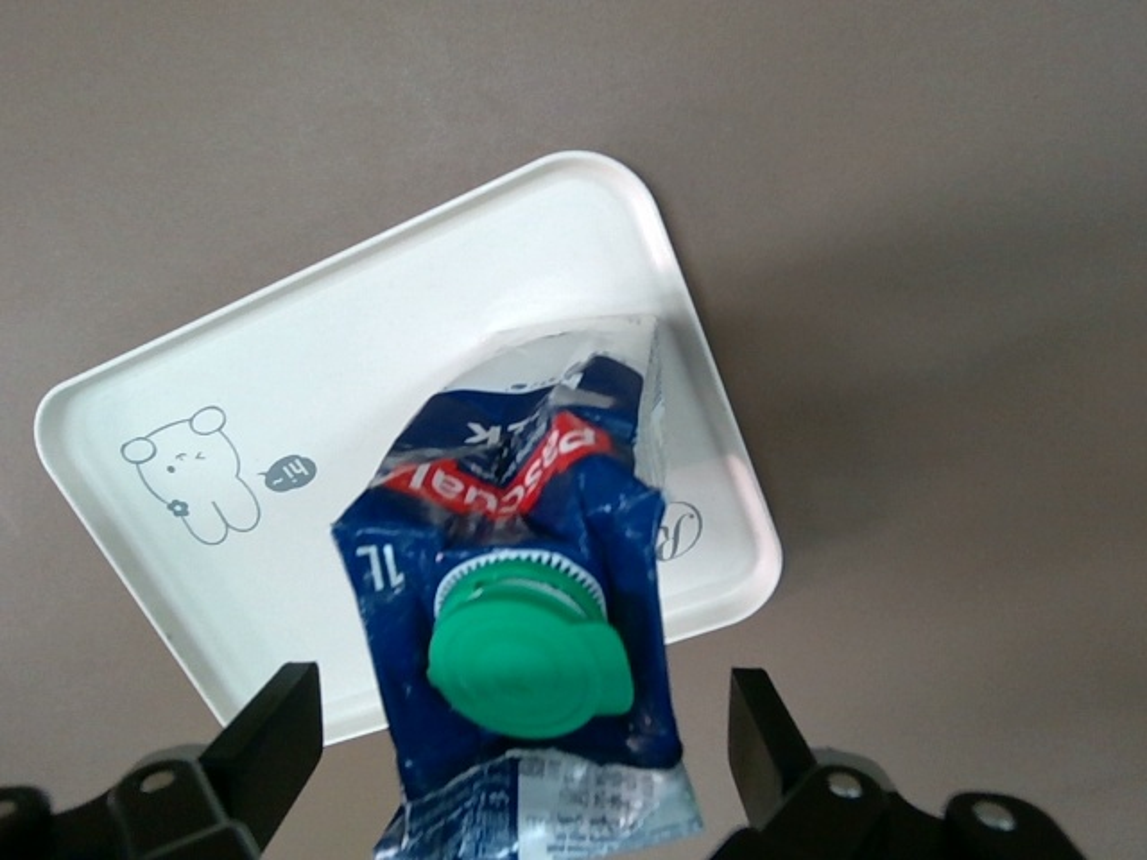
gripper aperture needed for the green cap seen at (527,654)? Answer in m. 0.031 m
